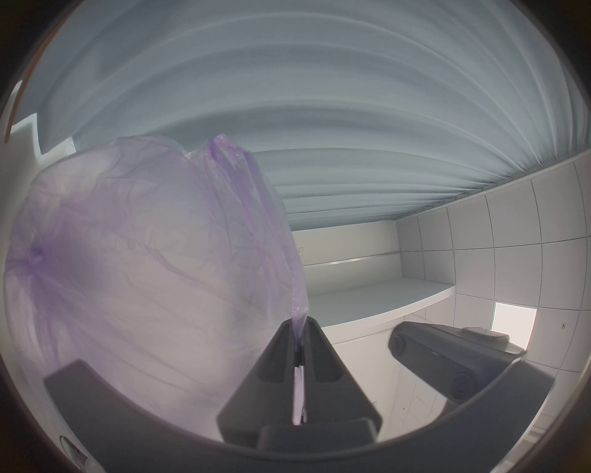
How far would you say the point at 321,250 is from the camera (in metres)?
1.656

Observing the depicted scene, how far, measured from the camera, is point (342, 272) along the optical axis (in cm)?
164.4

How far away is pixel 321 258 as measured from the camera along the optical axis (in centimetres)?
164.1

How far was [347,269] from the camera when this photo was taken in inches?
64.78

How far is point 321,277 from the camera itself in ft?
5.331
